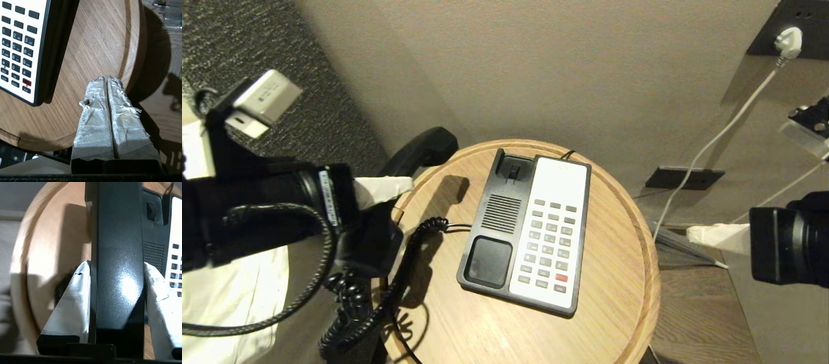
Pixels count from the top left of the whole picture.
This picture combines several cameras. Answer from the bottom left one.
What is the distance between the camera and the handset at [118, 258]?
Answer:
It's about 9.6 cm away.
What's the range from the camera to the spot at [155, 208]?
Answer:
23.4 cm.
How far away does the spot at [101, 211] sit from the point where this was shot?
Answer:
10.1 cm or so.
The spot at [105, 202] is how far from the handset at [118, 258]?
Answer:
Straight line: 3.7 cm.
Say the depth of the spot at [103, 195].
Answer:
The depth is 10.3 cm.
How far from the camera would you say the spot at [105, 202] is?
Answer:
That's 10.2 cm.
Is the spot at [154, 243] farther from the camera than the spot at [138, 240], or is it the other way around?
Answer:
The spot at [154, 243] is further.
